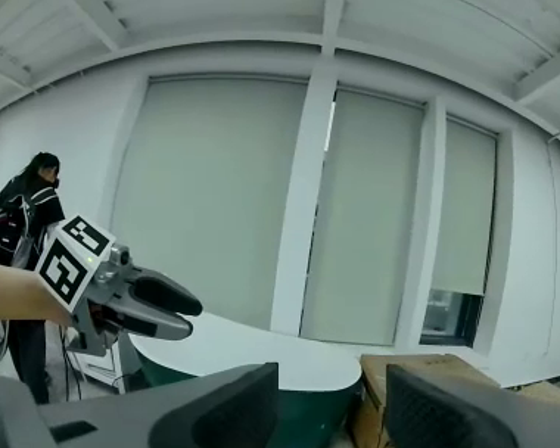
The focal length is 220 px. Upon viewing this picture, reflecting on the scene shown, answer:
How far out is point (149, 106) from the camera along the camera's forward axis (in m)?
1.858

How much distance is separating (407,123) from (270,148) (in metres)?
1.134

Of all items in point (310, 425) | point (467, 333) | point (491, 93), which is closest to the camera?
point (310, 425)

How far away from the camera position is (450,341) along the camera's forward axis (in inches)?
59.13

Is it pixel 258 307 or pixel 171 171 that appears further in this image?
pixel 171 171

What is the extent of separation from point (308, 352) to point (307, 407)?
1.692 ft

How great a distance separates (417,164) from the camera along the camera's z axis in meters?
1.559

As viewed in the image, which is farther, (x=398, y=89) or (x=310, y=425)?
(x=398, y=89)

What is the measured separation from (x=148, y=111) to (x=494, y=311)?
3.471 metres

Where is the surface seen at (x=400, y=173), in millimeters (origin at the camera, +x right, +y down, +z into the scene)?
(914, -424, 1569)

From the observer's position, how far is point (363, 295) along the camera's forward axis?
152.7cm

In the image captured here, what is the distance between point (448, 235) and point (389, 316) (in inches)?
33.03

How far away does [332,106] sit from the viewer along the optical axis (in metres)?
1.558

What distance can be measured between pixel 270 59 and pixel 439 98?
1.366 metres

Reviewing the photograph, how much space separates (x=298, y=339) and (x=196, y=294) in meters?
0.834

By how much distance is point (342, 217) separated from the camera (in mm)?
1592

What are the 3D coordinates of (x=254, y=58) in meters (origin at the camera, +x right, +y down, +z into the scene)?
(-0.251, -1.300, 1.619)

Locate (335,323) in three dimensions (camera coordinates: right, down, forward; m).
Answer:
(0.399, 0.751, 1.534)

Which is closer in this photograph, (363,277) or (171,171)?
(363,277)

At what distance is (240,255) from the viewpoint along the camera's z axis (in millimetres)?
1629

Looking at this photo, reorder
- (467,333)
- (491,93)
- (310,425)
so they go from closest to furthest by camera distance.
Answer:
1. (310,425)
2. (491,93)
3. (467,333)

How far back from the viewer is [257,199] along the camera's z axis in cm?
165.3

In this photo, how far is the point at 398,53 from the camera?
4.300 feet
